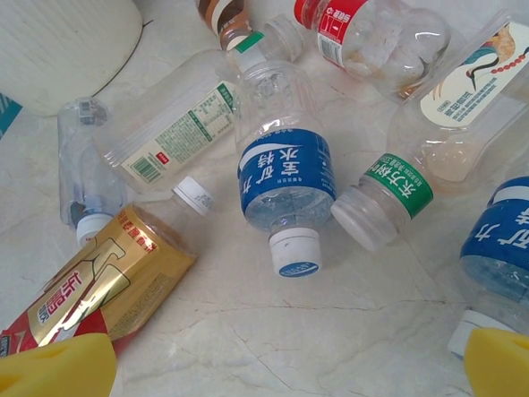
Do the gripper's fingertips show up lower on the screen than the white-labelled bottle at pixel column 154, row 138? Yes.
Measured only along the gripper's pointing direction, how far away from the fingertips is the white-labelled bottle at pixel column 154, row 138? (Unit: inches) The fingertips would draw level with the white-labelled bottle at pixel column 154, row 138 after a forward move of 8.5 in.
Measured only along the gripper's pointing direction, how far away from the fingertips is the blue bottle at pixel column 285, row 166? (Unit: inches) The fingertips would draw level with the blue bottle at pixel column 285, row 166 after a forward move of 5.5 in.
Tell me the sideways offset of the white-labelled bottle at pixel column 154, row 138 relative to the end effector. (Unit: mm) The side-to-side move that centers the gripper on the white-labelled bottle at pixel column 154, row 138 is 107 mm to the left.
